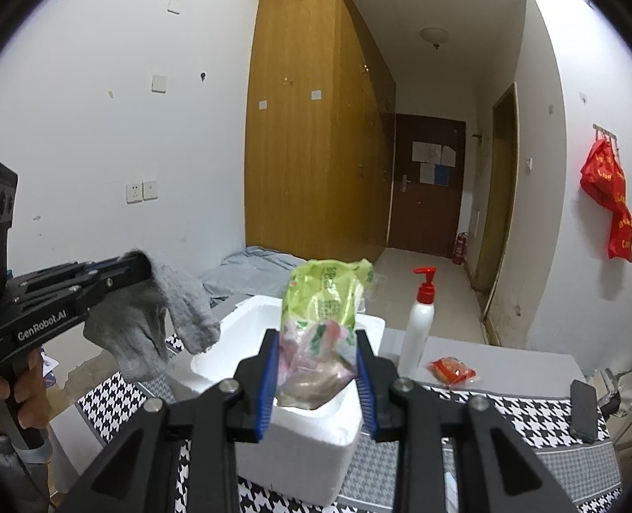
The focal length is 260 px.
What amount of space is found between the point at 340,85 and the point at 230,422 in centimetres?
166.8

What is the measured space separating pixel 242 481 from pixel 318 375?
0.262m

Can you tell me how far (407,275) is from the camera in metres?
2.875

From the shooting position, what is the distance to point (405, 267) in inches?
122.23

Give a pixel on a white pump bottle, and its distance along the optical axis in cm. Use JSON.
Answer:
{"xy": [419, 320], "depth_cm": 35.2}

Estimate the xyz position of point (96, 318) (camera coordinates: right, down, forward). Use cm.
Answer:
(-16.1, 4.3, 13.5)

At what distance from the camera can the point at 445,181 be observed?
3.297 meters

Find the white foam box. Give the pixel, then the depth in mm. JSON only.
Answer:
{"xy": [298, 439], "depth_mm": 145}

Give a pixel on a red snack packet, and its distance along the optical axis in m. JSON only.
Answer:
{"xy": [452, 371], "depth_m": 0.374}

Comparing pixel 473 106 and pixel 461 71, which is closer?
pixel 461 71

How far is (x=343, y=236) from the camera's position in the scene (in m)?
1.837

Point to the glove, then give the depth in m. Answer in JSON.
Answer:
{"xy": [154, 324], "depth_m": 0.169}

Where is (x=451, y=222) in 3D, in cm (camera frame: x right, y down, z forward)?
(197.6, -51.5, 342.3)

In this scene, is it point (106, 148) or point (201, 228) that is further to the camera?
point (201, 228)

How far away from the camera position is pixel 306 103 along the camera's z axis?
1.309 metres

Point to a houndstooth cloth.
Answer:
[535, 422]

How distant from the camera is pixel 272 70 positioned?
131.6 centimetres

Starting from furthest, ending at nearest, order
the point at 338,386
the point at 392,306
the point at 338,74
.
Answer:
the point at 392,306, the point at 338,74, the point at 338,386

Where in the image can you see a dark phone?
[584,409]

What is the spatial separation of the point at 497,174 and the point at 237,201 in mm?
2442

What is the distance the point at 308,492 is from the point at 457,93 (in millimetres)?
4233

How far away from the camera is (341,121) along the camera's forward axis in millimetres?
1434

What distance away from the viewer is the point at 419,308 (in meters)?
0.357
